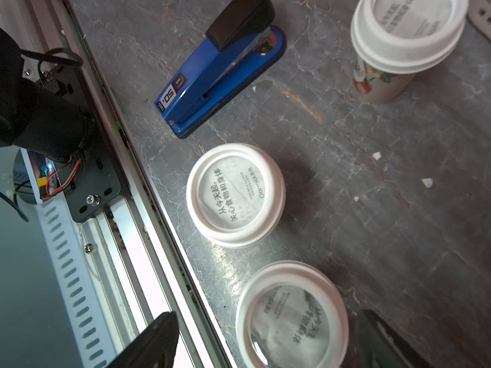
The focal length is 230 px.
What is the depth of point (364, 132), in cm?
22.2
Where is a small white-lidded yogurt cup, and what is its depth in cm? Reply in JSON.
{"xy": [235, 181], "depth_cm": 16.8}
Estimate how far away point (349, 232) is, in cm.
21.1
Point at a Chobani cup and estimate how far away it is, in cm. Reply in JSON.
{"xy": [405, 34], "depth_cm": 15.7}
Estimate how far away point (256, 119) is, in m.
0.245
